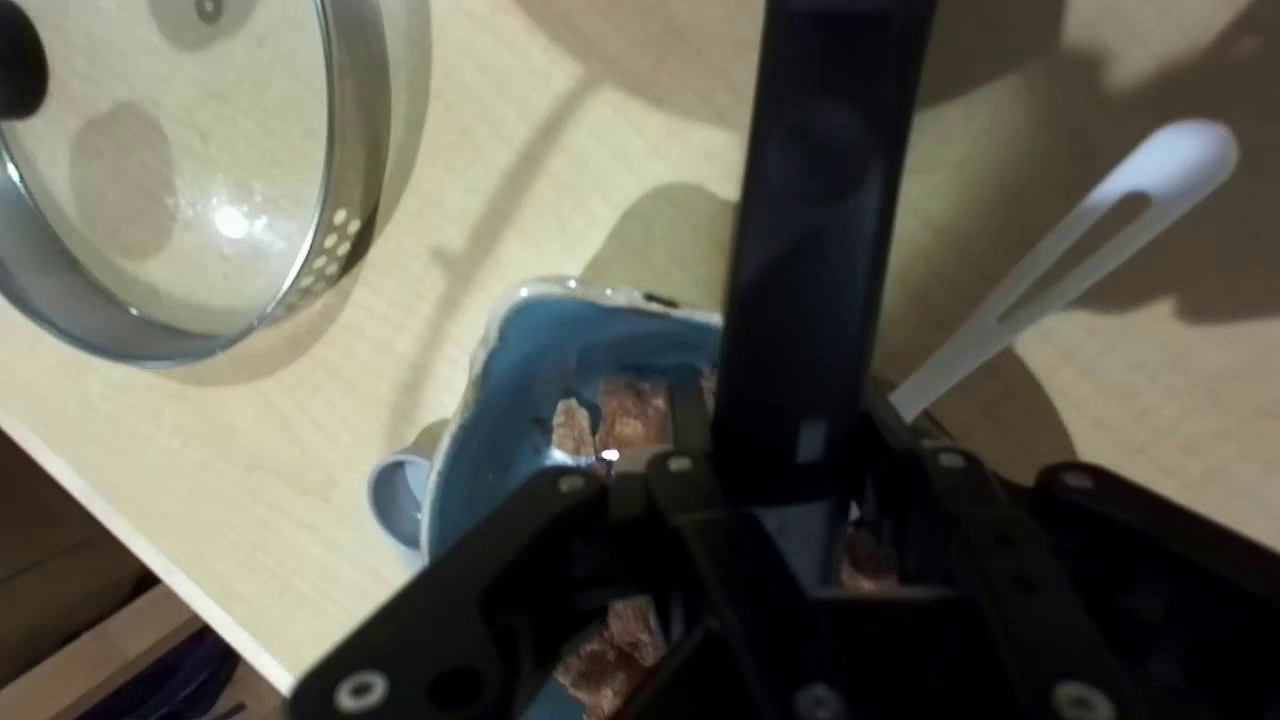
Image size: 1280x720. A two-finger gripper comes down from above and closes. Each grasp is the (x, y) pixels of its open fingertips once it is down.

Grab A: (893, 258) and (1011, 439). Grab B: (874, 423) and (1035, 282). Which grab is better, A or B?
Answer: A

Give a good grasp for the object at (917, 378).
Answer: [[908, 295], [1028, 400]]

